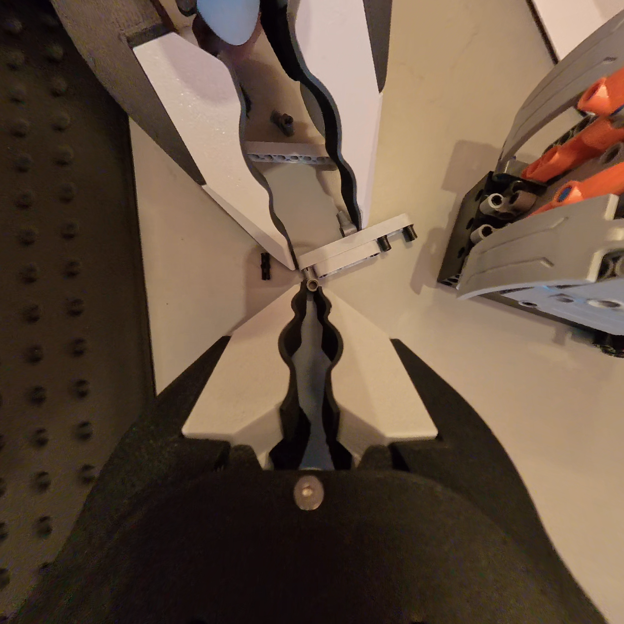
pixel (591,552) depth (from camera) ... 136 millimetres.
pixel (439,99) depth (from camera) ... 163 millimetres.
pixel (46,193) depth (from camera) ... 146 millimetres.
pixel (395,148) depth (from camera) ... 162 millimetres.
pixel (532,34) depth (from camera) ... 163 millimetres.
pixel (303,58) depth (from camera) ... 90 millimetres.
